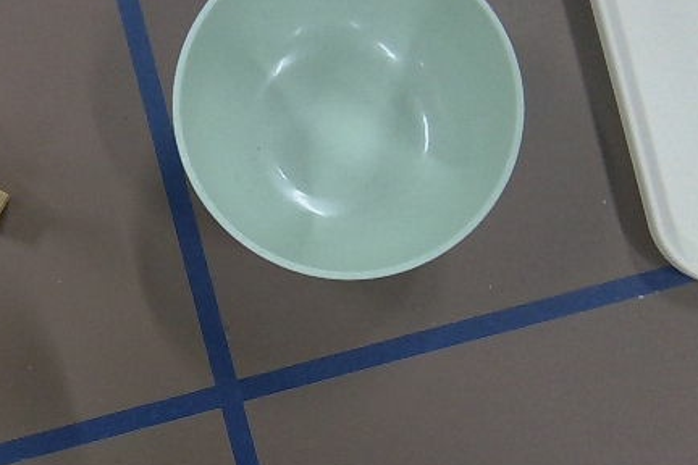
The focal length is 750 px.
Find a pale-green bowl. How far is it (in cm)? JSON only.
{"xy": [349, 96], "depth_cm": 33.0}
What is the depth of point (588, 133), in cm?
34.1
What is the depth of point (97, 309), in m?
0.339
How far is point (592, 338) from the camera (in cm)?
33.7
